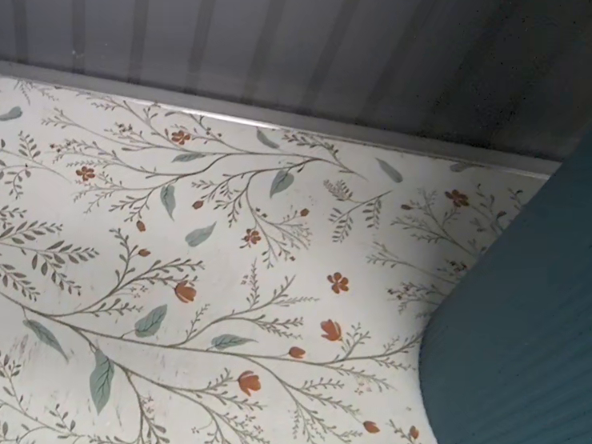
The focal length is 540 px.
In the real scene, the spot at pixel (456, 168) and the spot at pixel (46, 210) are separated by 35.8 cm, point to point.
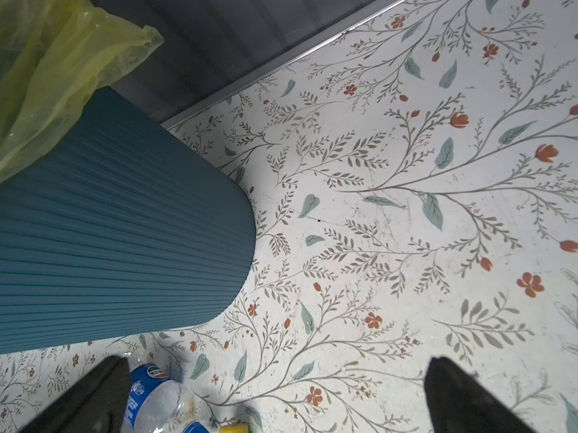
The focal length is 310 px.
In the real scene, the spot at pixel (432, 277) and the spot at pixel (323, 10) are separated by 35.4 cm, point to point.
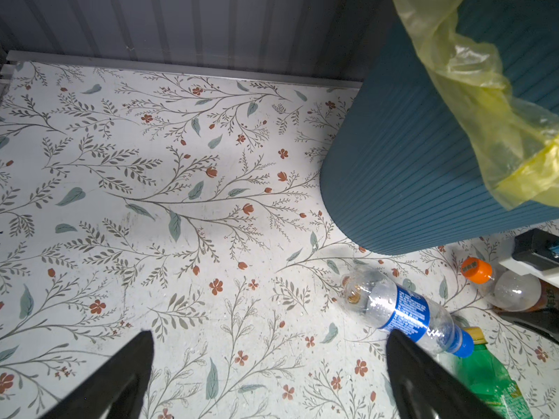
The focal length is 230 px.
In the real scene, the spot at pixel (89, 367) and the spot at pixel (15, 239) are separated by 16.1 cm, point to point.
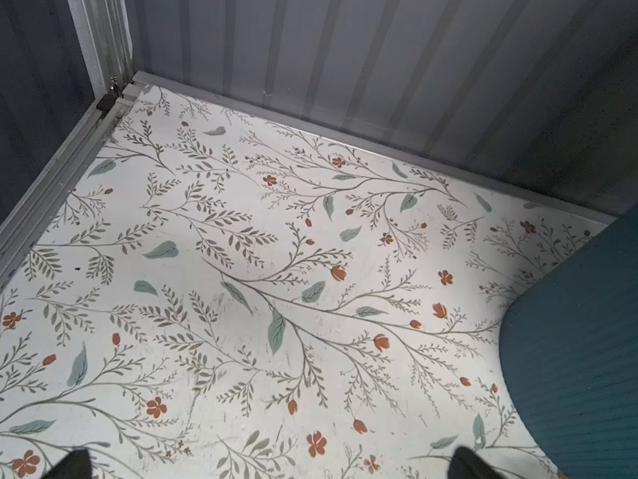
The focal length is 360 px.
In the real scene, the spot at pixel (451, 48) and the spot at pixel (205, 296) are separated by 35.7 cm, point to point.
